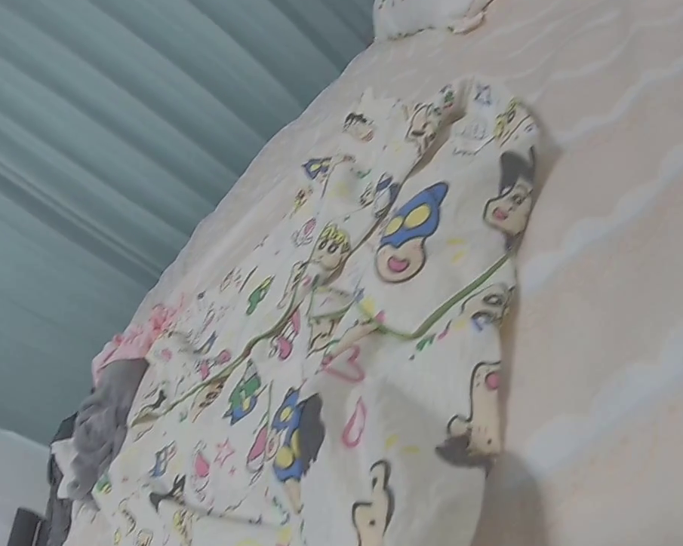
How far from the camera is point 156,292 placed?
1365 mm

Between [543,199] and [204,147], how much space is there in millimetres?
1657

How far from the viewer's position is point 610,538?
7.9cm

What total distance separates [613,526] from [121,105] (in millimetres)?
1872

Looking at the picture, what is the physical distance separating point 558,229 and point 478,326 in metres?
0.065

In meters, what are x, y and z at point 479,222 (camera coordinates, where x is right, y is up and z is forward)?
(0.066, 0.026, 0.187)

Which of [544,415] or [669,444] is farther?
[544,415]

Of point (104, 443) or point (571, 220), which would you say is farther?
point (104, 443)

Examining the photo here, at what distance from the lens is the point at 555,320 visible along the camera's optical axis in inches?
5.57

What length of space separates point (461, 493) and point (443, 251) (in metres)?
0.112

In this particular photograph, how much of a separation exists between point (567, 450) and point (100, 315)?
7.094 feet

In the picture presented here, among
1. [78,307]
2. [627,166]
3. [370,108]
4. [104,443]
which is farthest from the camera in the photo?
[78,307]

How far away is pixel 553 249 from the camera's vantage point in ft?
0.543

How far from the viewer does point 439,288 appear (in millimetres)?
177

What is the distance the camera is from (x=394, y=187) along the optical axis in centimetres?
32.1

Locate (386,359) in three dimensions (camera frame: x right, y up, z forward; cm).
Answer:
(2.0, -3.9, 17.4)

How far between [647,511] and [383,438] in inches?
3.53

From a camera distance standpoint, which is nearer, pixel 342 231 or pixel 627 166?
pixel 627 166

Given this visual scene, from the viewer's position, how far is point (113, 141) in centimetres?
154.7

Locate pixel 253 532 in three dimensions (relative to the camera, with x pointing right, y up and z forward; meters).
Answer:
(-0.056, -0.143, 0.190)

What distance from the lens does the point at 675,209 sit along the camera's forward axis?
0.131 meters

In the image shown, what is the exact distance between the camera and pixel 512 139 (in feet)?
0.706

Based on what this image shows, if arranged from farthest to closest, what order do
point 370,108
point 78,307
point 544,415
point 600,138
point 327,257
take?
1. point 78,307
2. point 370,108
3. point 327,257
4. point 600,138
5. point 544,415
